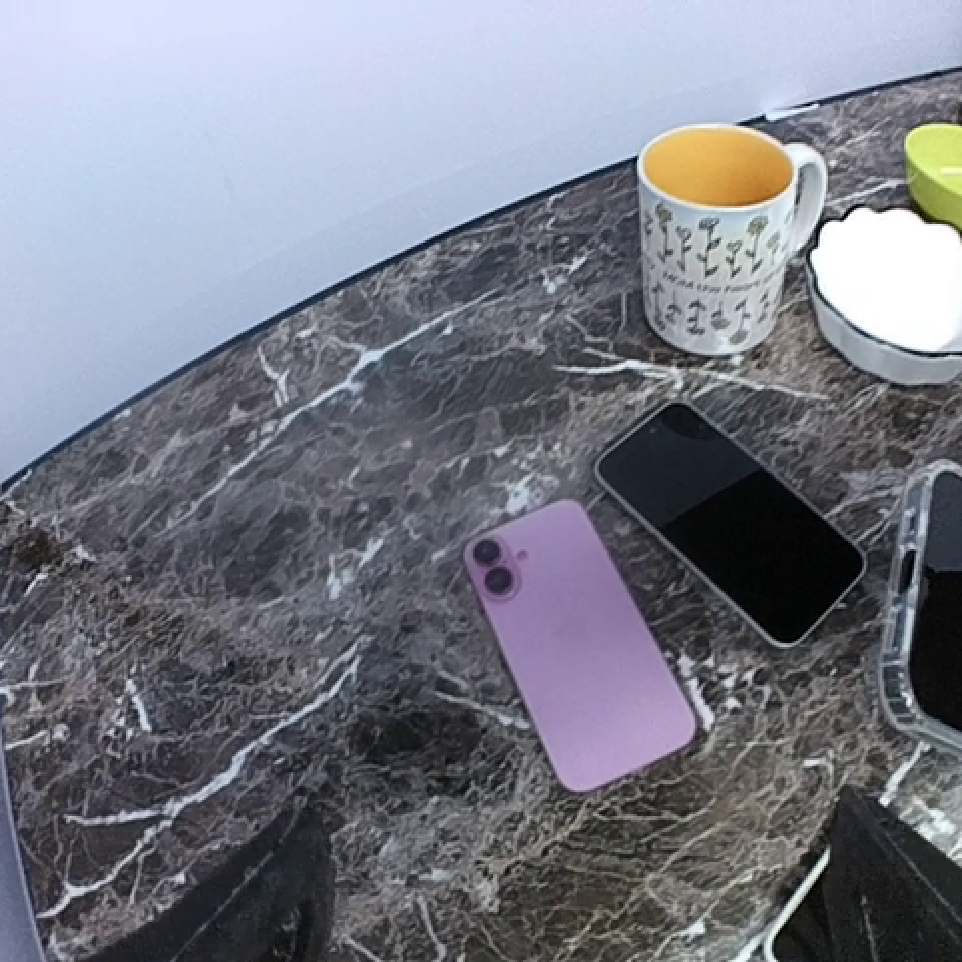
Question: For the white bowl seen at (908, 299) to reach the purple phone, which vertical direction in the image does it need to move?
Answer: Down.

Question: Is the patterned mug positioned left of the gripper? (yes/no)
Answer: No.

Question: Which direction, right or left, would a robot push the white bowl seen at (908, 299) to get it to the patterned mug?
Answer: Left.

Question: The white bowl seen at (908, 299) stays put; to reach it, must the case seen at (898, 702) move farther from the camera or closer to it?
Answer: Farther.

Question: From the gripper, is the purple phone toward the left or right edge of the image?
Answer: Right.

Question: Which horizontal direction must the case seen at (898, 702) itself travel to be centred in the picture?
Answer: Left.

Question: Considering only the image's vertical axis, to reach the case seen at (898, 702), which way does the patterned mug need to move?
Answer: Down.

